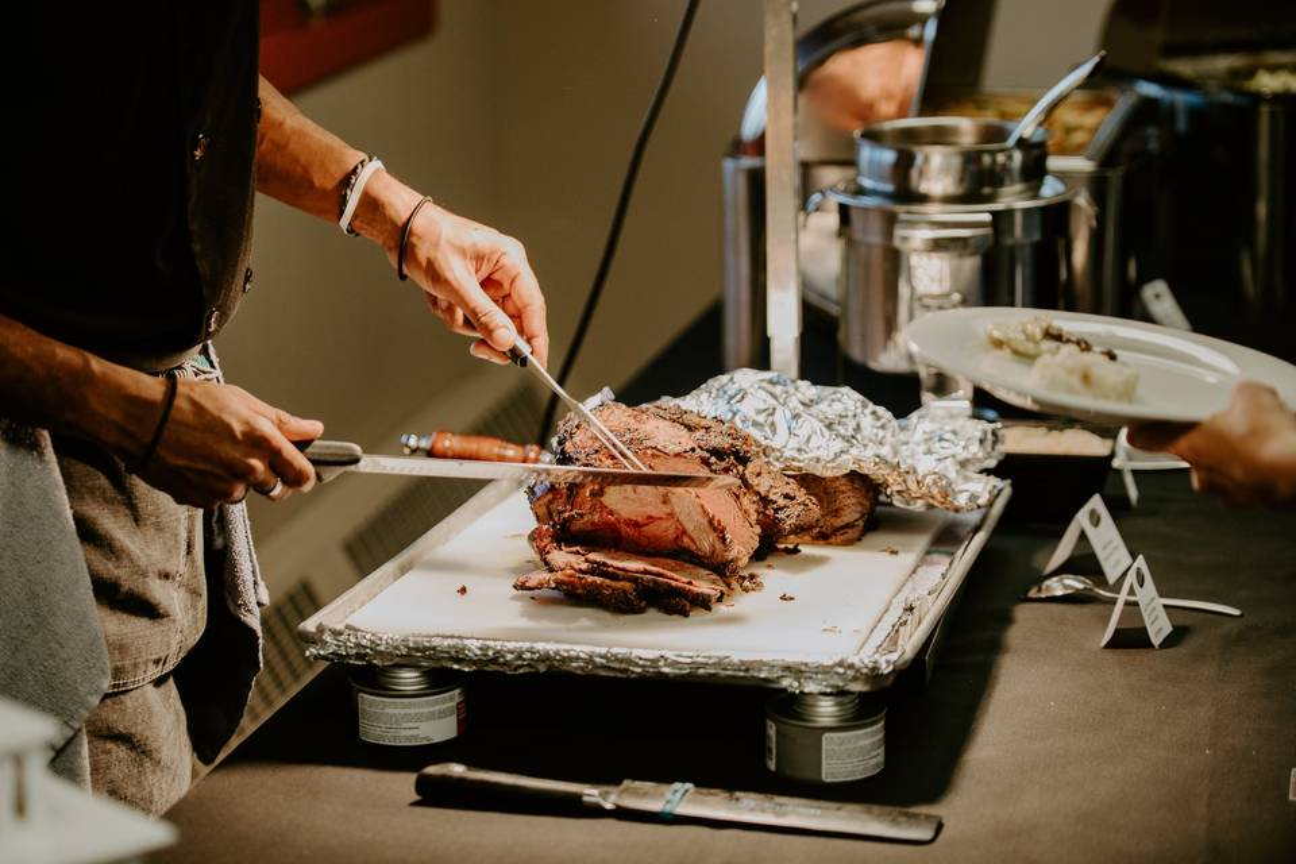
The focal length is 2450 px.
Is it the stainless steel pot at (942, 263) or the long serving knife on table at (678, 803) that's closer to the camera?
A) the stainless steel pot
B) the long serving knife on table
B
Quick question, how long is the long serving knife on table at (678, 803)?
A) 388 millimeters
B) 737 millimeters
A
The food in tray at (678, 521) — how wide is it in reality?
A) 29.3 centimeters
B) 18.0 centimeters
B
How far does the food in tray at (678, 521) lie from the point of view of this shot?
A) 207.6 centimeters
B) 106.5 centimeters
A
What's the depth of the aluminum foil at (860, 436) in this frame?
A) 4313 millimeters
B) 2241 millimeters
B
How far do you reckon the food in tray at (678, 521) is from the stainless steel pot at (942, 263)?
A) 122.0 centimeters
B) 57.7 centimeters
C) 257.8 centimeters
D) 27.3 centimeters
B
